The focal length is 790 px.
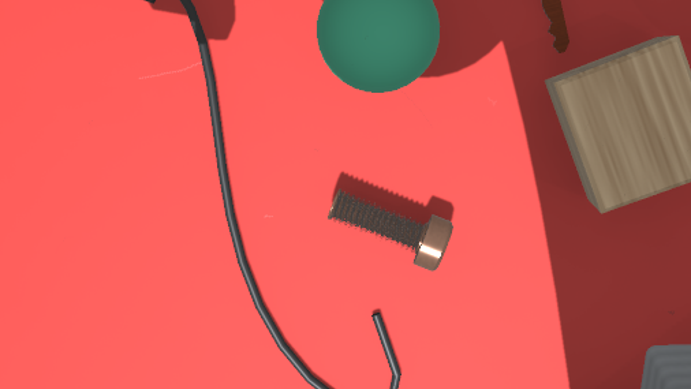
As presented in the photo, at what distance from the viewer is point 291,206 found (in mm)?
288

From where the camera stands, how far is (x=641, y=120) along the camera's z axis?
239 mm

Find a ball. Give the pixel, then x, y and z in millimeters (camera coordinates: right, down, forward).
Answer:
[377,30], at (10, -49, 234)

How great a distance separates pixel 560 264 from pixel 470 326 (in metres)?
0.040

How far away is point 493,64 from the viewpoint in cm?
26.9

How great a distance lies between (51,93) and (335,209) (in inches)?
4.51

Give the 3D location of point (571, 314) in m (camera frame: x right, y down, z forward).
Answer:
(0.081, 0.043, 0.281)

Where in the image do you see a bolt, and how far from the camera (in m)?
[396,228], 0.271 m

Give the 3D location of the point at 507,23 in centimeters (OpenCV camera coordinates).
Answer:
(5.5, -5.8, 26.6)

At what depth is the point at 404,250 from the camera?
0.285 metres

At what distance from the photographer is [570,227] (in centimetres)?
27.6

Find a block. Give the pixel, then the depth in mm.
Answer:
(635, 123), 239 mm

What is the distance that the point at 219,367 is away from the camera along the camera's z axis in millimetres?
303

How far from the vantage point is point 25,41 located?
0.953 feet

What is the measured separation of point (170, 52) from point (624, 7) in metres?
0.159

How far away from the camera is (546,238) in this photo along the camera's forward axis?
0.277 metres
